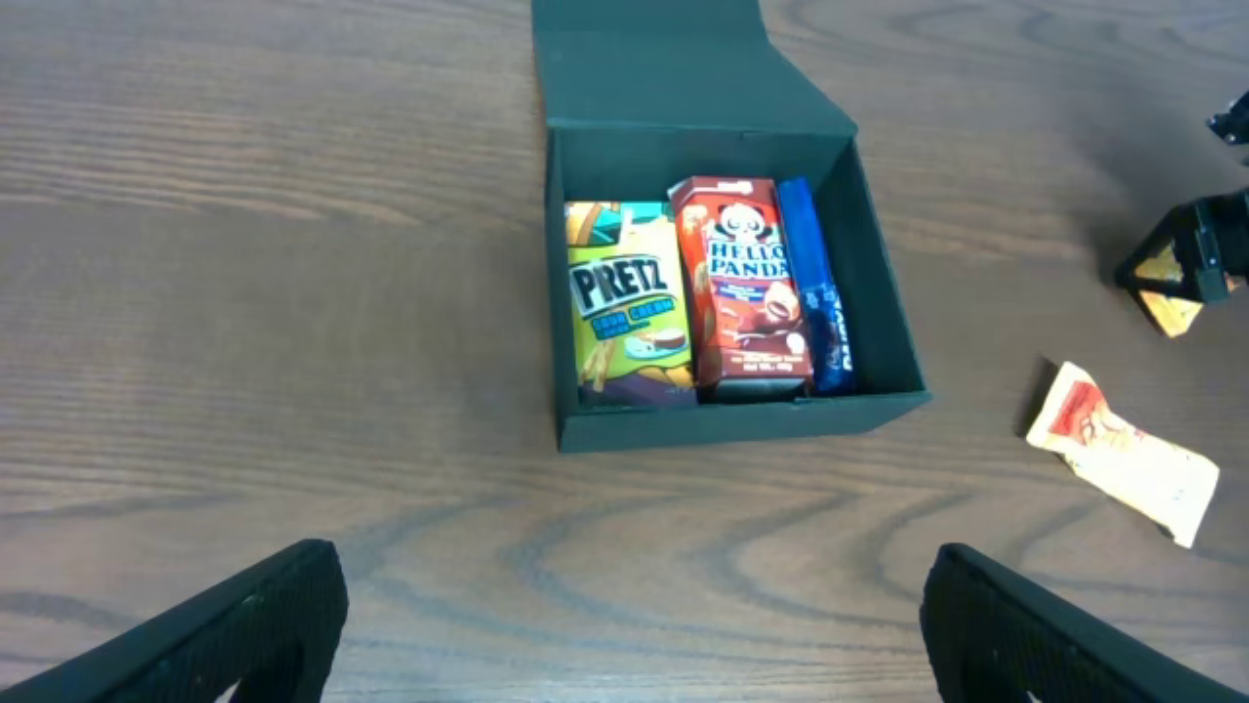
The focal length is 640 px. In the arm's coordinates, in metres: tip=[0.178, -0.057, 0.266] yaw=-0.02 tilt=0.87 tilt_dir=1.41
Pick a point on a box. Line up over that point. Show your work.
Box: pixel (678, 98)
Spot straight below the gripper: (544, 609)
Offset right in the picture ≈ 0.068 m
Offset up in the picture ≈ 0.313 m
Picture right, in the arm's axes = (cos(yaw), sin(yaw)) = (cos(-0.02), sin(-0.02)) = (1.000, -0.020)
Picture up, in the arm's axes = (-sin(yaw), cos(yaw)) = (0.020, 1.000)
Move = offset right × picture right + offset up × picture up = 0.068 × (1.000, -0.020) + 0.313 × (0.020, 1.000) = (0.074, 0.312) m
Goal = tip + move = (0.178, -0.057) + (0.074, 0.312) = (0.252, 0.255) m
Length of the move = √(0.074² + 0.312²) = 0.321 m
Lined up already (within 0.02 m)? 0.321 ≥ 0.02, so no
